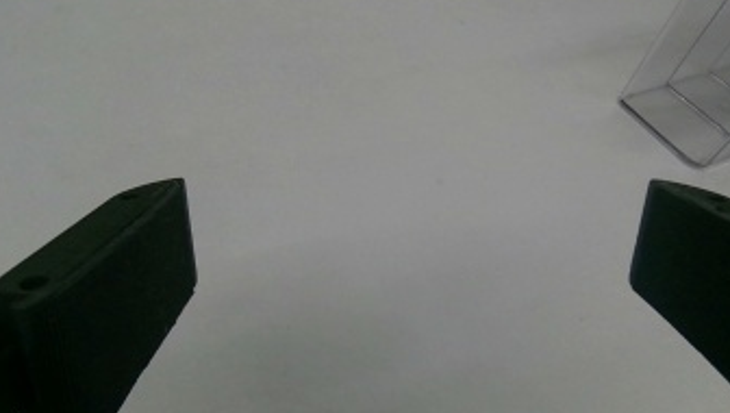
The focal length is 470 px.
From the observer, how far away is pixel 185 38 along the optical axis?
0.826 feet

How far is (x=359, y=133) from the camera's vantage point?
22.2 cm

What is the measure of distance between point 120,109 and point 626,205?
23.4cm

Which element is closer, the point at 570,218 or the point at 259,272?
the point at 259,272

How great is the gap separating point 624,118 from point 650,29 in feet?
0.373

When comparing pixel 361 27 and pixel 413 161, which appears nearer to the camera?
pixel 413 161

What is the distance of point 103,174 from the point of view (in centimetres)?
19.1

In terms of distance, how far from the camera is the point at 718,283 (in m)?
0.077

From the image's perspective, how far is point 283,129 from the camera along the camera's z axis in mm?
218

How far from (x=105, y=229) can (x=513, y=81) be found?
9.29 inches

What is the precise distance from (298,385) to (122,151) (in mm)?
124

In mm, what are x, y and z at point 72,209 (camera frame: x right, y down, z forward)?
(-109, 1, 179)

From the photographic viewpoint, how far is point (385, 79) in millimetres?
249

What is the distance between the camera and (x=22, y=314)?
0.057 metres

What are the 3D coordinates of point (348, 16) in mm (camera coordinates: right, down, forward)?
(-10, -115, 282)

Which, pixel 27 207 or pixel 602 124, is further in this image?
pixel 602 124

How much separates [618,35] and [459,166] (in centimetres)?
18.1

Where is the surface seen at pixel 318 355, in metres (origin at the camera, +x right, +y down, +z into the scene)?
(-0.015, 0.049, 0.156)

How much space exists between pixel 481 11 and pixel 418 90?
0.329ft

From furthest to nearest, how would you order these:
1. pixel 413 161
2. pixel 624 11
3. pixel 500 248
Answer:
pixel 624 11
pixel 413 161
pixel 500 248

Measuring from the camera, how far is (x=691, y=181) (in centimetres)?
22.5

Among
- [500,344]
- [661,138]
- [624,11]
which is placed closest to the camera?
[500,344]

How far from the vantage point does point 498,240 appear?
19.2 cm
